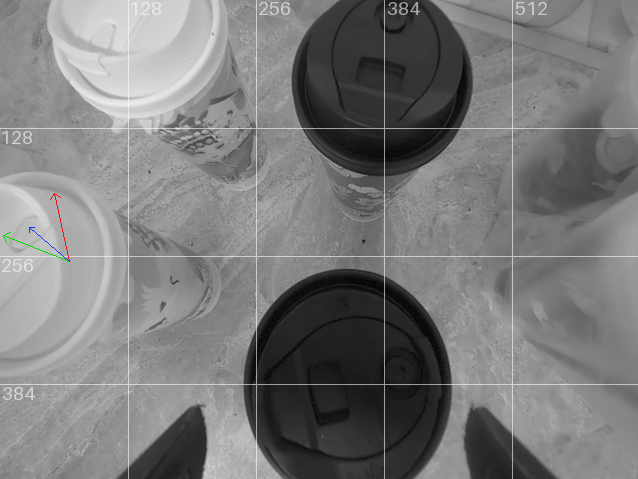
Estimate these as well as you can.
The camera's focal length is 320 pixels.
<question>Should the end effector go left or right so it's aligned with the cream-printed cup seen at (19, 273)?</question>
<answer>Left.</answer>
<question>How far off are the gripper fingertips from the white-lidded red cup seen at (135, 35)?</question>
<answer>0.184 m.</answer>
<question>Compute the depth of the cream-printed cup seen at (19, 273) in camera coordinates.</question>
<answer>0.136 m.</answer>
